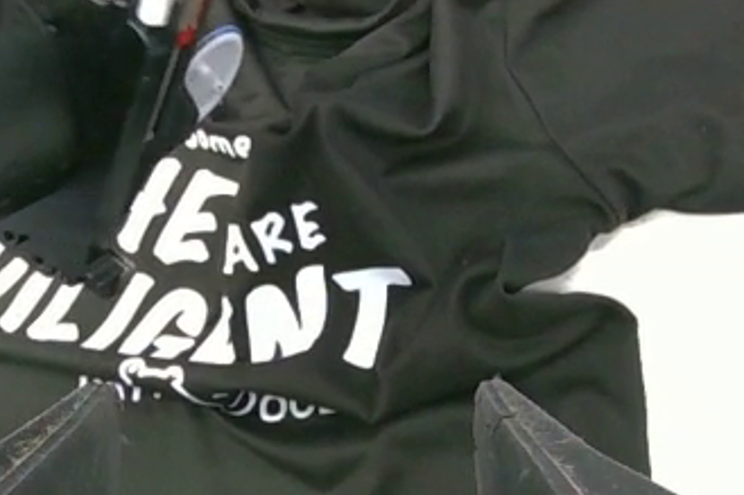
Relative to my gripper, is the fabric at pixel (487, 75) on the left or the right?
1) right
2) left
1

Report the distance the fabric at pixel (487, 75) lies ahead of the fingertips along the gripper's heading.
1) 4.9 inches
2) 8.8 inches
2

